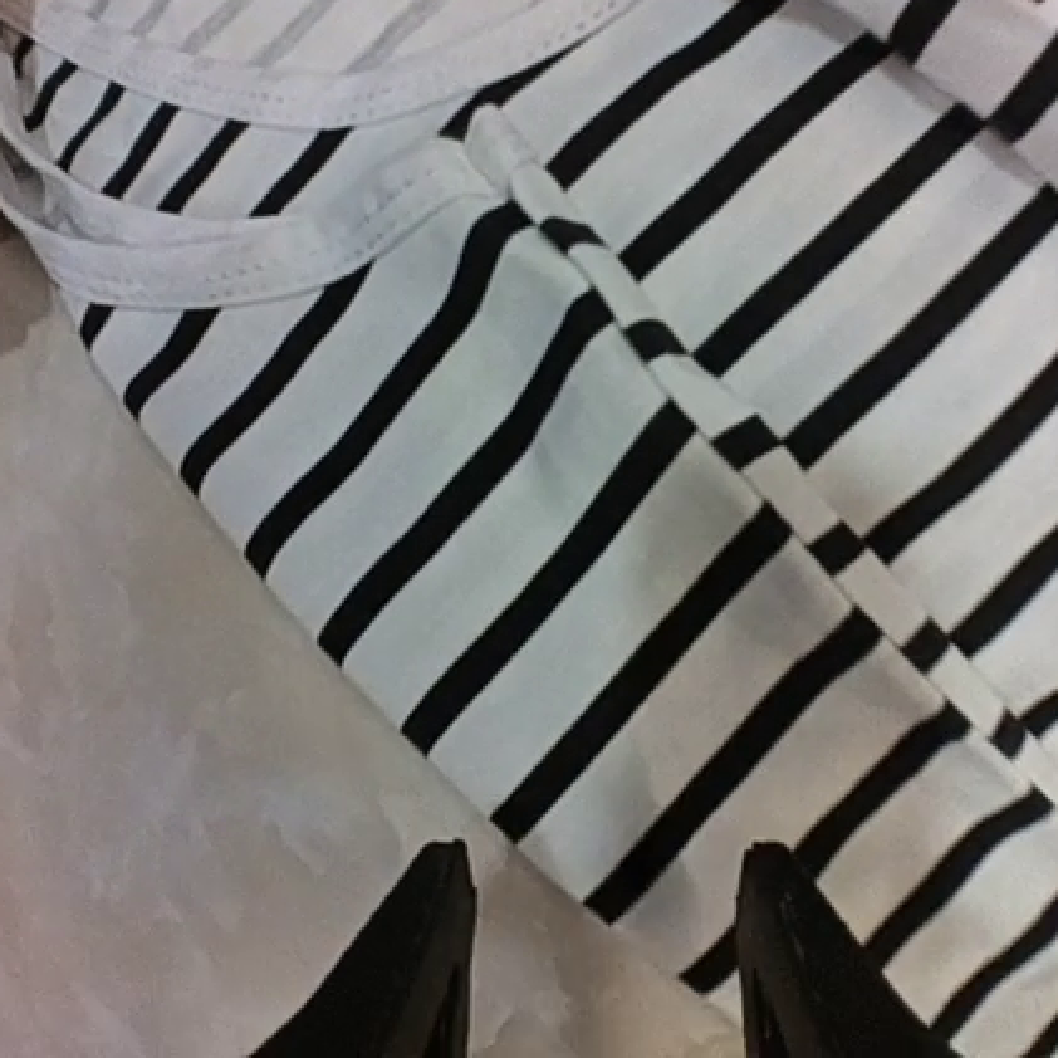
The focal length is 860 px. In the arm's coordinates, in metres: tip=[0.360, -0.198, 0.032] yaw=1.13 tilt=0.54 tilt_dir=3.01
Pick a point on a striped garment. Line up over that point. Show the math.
Striped garment: at (777, 327)
Where the gripper would land: (638, 807)
Error right in the image ≈ 0.021 m
Error up in the image ≈ 0.071 m
Image right, in the arm's axes = (cos(yaw), sin(yaw)) = (cos(1.13), sin(1.13)) = (0.427, 0.904)
Image up, in the arm's axes = (-sin(yaw), cos(yaw)) = (-0.904, 0.427)
Move = error right × image right + error up × image up = 0.021 × (0.427, 0.904) + 0.071 × (-0.904, 0.427) = (-0.055, 0.049) m
Goal = tip + move = (0.360, -0.198) + (-0.055, 0.049) = (0.305, -0.149) m
Distance to move = √((-0.055)² + 0.049²) = 0.074 m
Lined up already (within 0.02 m)? 0.074 ≥ 0.02, so no
